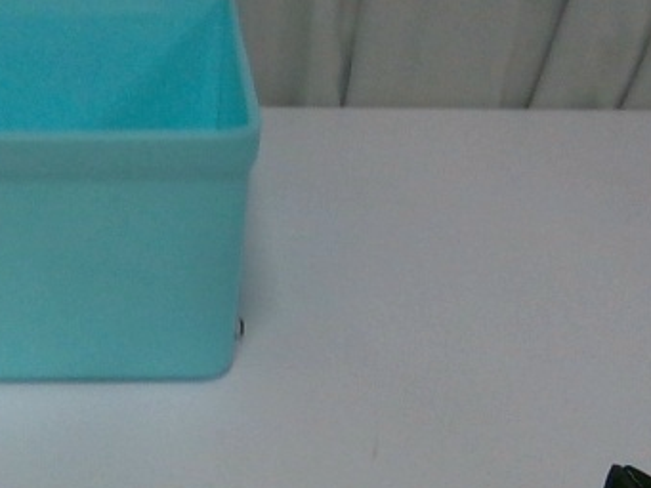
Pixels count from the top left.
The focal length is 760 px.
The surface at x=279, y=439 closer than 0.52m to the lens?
Yep
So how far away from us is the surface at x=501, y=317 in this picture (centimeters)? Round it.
Approximately 41cm
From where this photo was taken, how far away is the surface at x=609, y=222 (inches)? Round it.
Approximately 22in
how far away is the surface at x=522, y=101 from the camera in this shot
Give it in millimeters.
Approximately 709mm
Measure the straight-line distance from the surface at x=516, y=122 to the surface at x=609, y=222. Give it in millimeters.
Approximately 195mm
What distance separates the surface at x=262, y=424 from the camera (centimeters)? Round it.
Approximately 31cm
